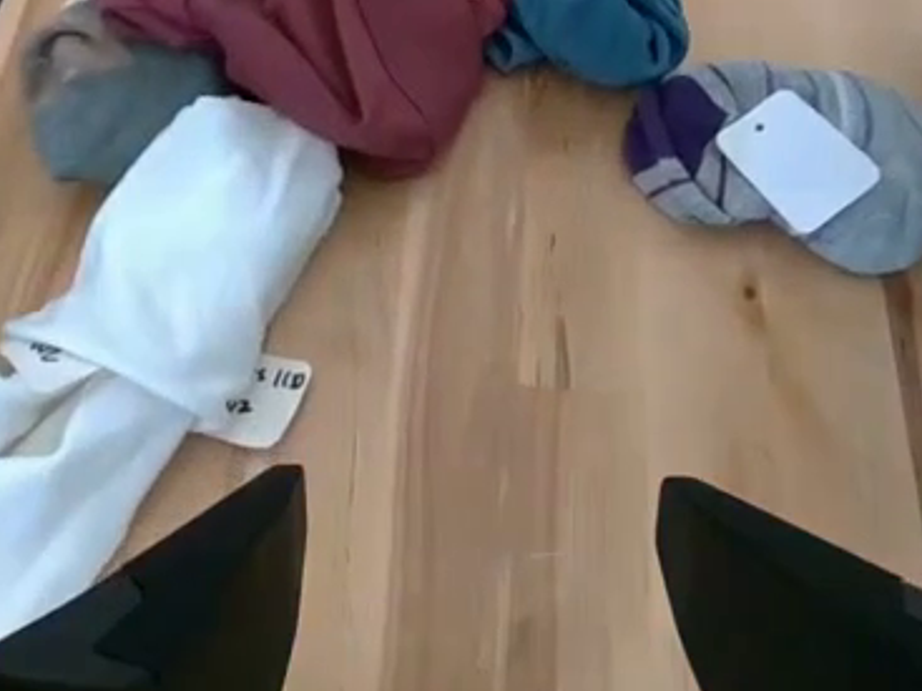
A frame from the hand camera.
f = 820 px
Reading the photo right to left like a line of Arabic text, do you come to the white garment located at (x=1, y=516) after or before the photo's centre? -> after
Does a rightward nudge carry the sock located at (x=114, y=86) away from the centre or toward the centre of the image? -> toward the centre
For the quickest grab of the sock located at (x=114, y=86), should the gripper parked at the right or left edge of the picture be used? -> left
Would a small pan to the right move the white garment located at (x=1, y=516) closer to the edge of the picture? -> yes
